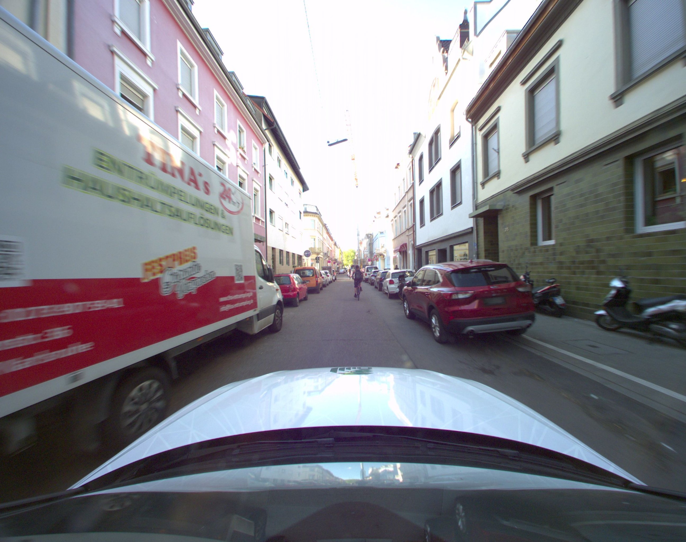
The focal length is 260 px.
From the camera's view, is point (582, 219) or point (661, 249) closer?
point (661, 249)

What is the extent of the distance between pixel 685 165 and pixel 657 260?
5.27 ft

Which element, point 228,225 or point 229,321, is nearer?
point 229,321

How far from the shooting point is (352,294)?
626 inches

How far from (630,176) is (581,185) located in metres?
0.94

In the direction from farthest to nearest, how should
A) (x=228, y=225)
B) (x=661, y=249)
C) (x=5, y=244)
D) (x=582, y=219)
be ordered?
1. (x=582, y=219)
2. (x=661, y=249)
3. (x=228, y=225)
4. (x=5, y=244)

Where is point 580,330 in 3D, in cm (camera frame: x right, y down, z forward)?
(483, 126, 534)

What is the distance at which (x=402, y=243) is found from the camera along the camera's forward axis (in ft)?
91.5

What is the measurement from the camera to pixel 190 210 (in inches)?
124

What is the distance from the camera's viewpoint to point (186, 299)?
2973 millimetres

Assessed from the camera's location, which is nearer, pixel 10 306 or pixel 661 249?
pixel 10 306

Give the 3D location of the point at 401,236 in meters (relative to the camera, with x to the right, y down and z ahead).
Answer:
(5.87, -3.58, 27.86)

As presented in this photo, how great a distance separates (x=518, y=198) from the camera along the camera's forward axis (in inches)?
336

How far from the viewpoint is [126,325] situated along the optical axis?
7.17 ft

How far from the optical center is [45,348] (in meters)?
1.60

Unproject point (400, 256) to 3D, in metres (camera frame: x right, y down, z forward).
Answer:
(6.01, -1.45, 29.22)

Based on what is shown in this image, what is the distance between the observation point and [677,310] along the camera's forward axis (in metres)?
3.97

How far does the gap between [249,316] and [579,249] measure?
7.77 meters

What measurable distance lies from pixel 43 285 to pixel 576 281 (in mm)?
9003

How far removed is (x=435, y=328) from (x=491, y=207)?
6.31m

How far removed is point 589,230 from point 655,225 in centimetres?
107

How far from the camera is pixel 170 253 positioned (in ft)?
9.05

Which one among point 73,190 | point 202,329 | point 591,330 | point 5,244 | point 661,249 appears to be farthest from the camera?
point 591,330
